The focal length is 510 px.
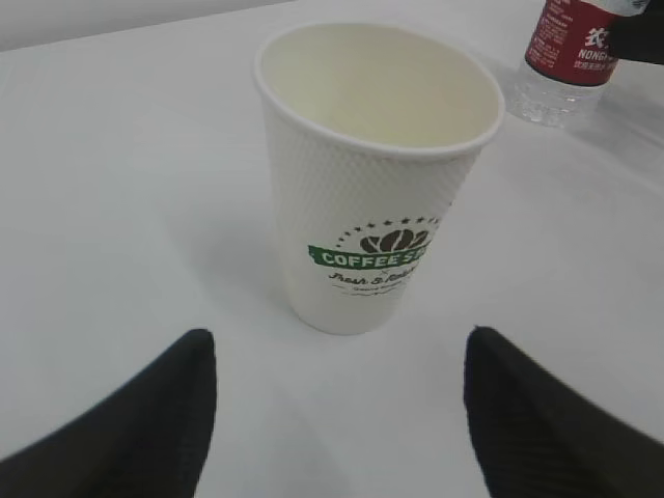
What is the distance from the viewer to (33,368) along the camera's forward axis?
21.2 cm

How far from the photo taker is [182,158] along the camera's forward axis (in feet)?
1.061

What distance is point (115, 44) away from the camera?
421 mm

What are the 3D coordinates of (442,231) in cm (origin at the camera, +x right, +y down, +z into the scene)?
(6.5, 0.0, 30.0)

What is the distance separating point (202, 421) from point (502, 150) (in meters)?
0.318

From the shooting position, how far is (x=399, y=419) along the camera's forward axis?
213 millimetres

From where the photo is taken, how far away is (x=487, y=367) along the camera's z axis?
0.103 m

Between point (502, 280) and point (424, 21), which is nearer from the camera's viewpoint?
point (502, 280)

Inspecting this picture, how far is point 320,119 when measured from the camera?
0.233m

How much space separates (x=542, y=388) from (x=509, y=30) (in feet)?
1.714

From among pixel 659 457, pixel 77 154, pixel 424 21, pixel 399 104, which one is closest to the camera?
pixel 659 457

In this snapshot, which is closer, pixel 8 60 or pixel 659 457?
pixel 659 457

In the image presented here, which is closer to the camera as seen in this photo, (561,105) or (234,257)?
(234,257)

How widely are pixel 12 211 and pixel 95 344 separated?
0.105 m

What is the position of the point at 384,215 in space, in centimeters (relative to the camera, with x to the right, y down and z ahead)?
(1.7, -0.6, 17.0)

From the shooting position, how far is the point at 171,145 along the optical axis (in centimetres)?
33.2

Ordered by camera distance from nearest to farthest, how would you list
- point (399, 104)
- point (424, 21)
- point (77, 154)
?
point (399, 104) → point (77, 154) → point (424, 21)

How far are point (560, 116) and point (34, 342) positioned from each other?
374 mm

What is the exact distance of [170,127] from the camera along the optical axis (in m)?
0.347

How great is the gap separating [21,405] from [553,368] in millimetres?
228

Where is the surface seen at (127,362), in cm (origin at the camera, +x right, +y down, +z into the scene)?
(-8.7, 5.5, 21.8)

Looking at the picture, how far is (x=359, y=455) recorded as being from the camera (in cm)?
20.0

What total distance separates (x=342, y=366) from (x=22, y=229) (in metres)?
0.180
